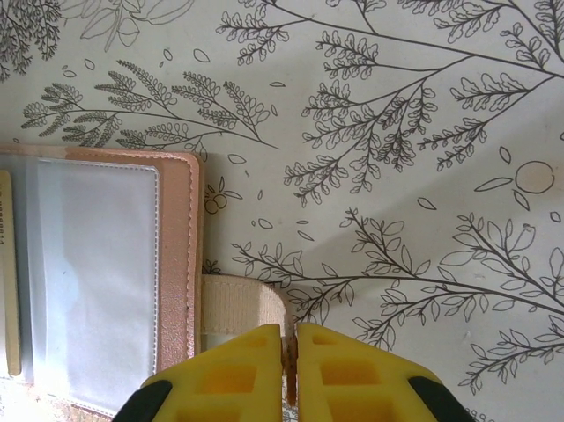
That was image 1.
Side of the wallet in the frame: left.
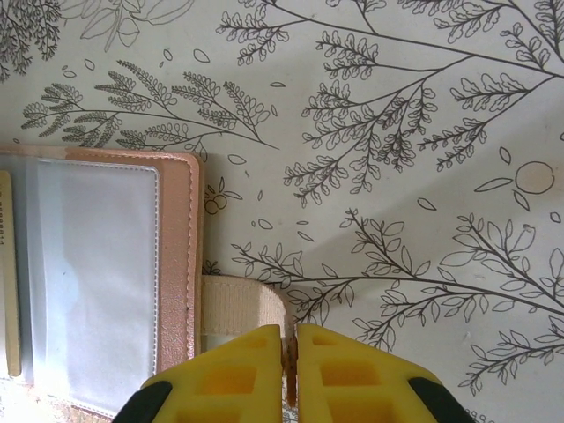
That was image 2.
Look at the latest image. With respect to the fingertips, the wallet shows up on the left side of the frame.
